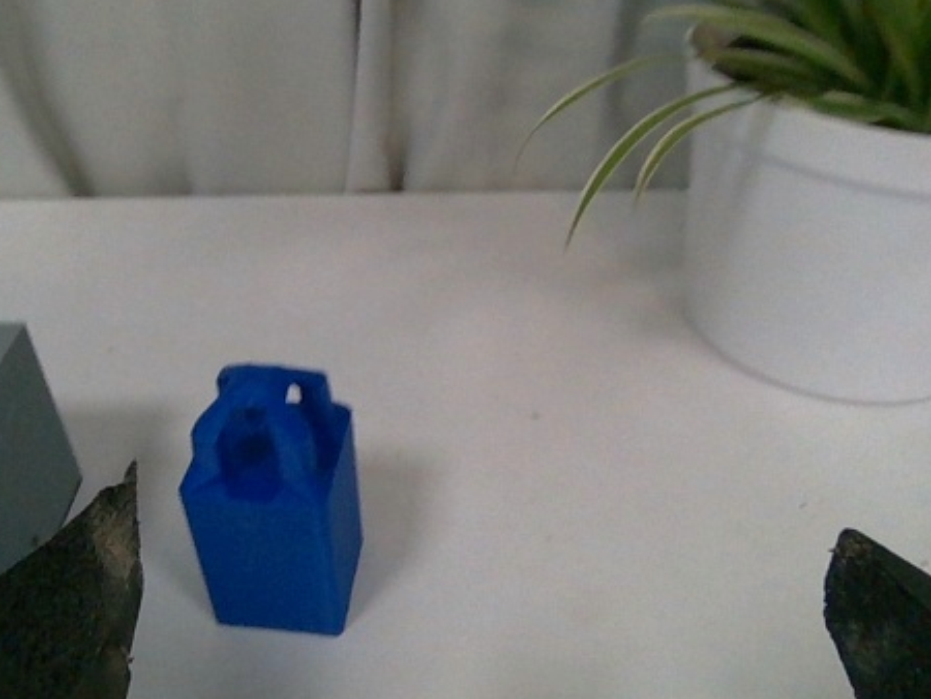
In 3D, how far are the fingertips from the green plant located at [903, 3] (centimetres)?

It's 32.0 cm.

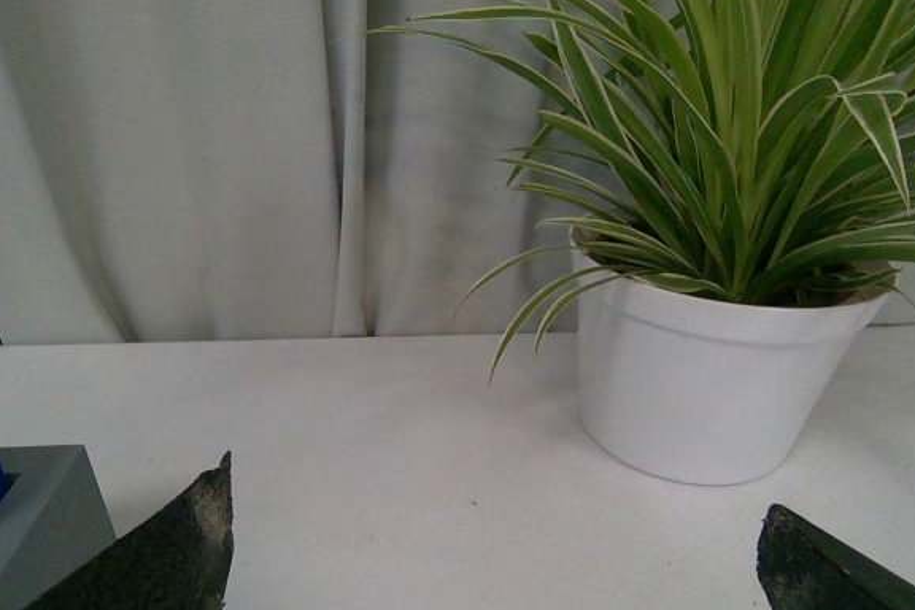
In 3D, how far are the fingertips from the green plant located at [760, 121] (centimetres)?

It's 28.1 cm.

